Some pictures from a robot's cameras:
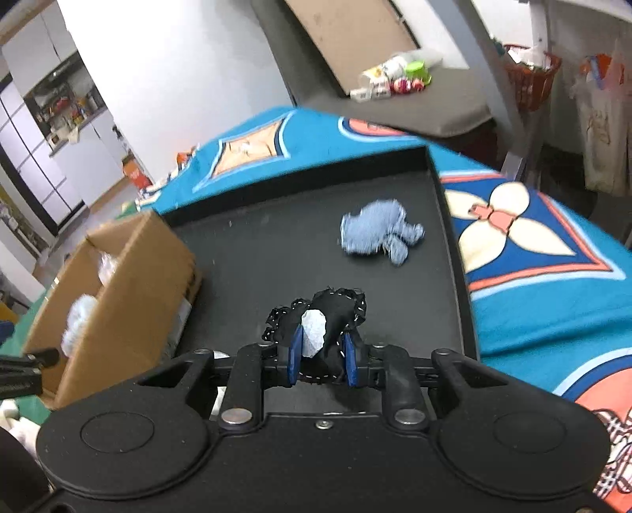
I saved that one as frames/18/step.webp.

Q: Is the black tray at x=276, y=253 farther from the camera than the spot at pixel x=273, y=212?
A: No
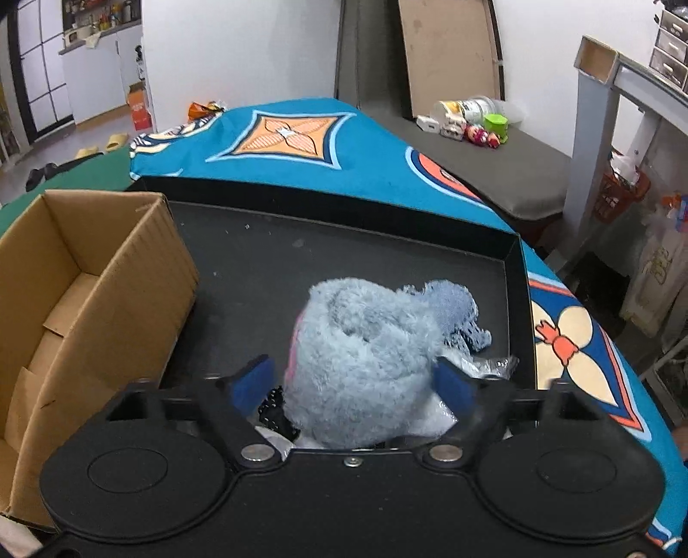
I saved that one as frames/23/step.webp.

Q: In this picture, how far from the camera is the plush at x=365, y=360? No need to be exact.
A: 13 cm
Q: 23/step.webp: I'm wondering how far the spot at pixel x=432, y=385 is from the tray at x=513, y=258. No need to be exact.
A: 16 cm
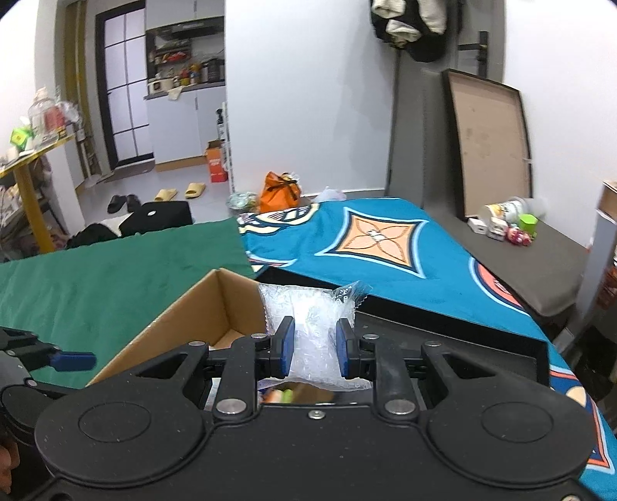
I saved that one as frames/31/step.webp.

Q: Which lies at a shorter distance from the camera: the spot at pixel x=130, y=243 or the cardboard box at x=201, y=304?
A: The cardboard box at x=201, y=304
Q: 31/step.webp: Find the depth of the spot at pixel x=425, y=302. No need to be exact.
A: 39 cm
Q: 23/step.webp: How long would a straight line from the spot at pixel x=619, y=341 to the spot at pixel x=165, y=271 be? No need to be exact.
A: 74 cm
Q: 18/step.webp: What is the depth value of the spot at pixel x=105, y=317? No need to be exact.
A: 17 cm
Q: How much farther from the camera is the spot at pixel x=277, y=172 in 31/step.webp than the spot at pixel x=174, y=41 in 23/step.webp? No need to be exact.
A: 63 cm
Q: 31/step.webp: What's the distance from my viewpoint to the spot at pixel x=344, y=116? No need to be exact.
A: 143 cm
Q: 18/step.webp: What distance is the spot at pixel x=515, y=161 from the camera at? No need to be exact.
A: 50 cm
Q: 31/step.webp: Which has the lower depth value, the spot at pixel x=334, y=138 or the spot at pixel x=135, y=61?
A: The spot at pixel x=334, y=138
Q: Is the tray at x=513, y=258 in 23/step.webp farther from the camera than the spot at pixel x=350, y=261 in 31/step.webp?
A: No
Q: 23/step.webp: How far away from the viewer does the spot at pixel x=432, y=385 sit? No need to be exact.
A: 14 cm
